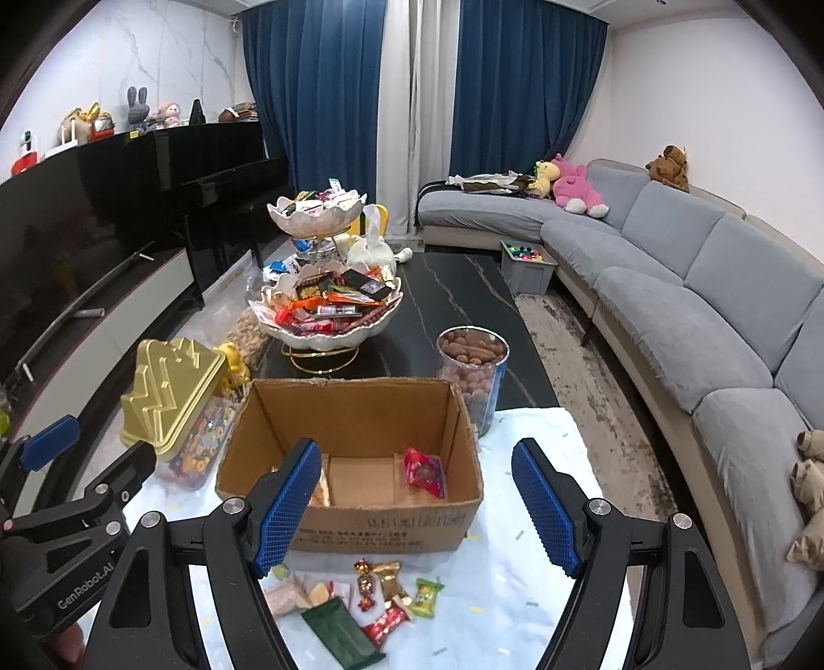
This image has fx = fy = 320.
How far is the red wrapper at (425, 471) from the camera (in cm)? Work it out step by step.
Actual span ≈ 4.4 cm
Opposite edges: (419, 489), (431, 455)
Span in pixels = √((431 − 419)² + (489 − 455)²) = 36 px
Distance = focal length × actual span / span in pixels = 320 × 4.4 / 36 = 39.1 cm
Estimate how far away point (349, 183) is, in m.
2.219
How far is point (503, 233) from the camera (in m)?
1.743
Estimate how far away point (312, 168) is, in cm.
212.0
